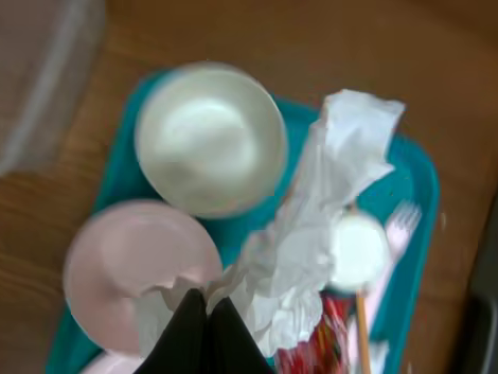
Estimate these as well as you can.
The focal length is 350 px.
The horizontal direction the teal tray at (410,183) must move in the image to reach the white bowl at (210,126) is left.
The way the teal tray at (410,183) must go, vertically in the frame, to land at the white bowl at (210,126) is up.
